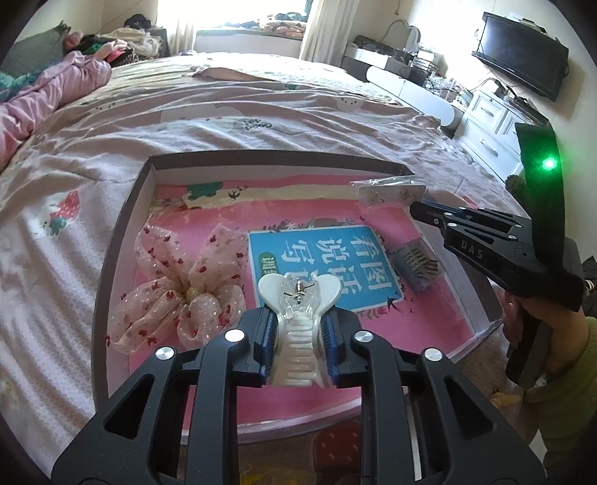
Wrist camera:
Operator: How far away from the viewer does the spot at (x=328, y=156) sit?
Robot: It's about 0.243 metres away.
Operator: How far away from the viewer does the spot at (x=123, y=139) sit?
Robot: It's about 0.242 metres away.
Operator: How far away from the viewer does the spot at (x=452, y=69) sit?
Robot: It's about 1.224 metres away.
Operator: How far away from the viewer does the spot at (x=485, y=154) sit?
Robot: It's about 0.955 metres away.
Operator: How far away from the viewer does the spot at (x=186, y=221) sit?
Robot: It's about 0.186 metres away.
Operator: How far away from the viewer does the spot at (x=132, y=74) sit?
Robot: It's about 0.657 metres away.
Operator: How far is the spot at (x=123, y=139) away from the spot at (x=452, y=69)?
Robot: Somewhere around 2.278 metres.
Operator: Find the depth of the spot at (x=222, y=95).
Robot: About 0.401 metres from the camera.
